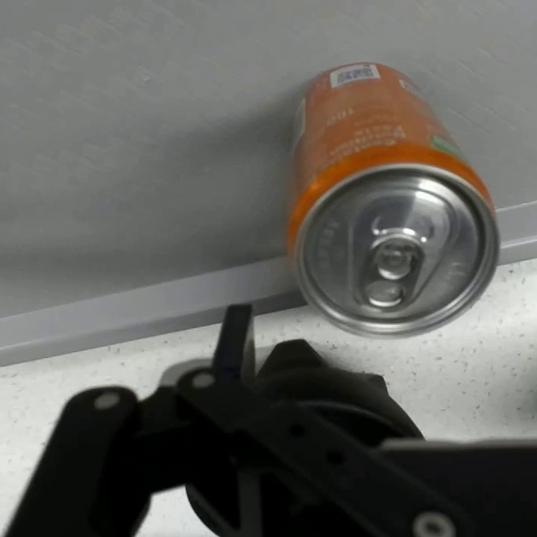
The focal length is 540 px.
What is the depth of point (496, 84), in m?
0.22
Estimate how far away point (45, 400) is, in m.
0.32
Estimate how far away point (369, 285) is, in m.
0.15
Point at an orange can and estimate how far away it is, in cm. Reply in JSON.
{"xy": [394, 230], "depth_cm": 13.9}
